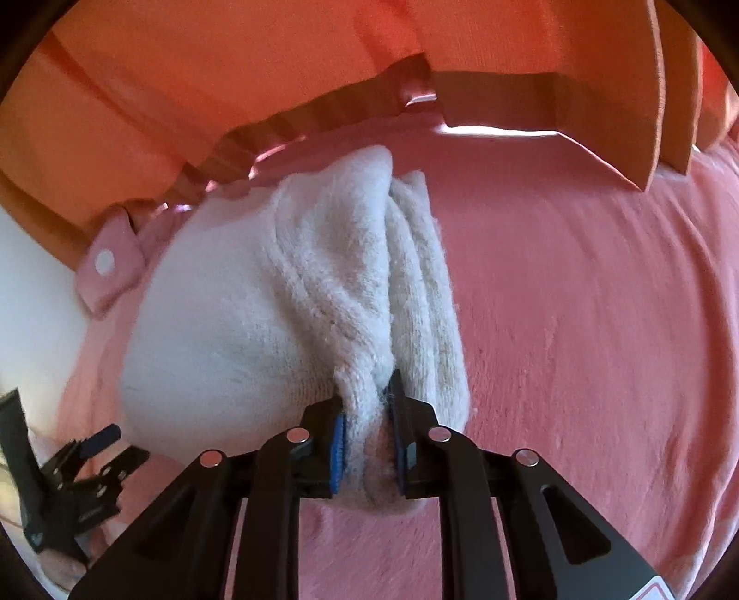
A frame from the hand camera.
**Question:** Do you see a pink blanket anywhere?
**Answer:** yes

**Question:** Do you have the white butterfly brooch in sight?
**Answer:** no

